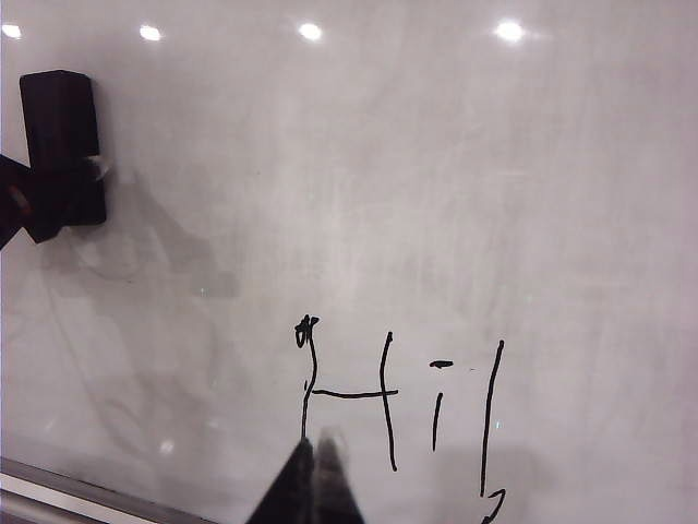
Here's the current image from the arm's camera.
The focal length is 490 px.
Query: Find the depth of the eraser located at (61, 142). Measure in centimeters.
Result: I'd say 38.0 centimeters.
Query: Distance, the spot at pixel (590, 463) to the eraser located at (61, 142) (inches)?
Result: Roughly 17.7 inches in a straight line.
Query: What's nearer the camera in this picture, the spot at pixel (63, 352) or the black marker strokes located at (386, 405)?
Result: Looks like the black marker strokes located at (386, 405).
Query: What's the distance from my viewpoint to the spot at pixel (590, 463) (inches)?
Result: The spot at pixel (590, 463) sits about 13.4 inches away.
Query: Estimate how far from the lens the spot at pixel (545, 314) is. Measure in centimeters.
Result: Roughly 33.6 centimeters.
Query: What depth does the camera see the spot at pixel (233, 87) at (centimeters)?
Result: Its depth is about 38.0 centimeters.
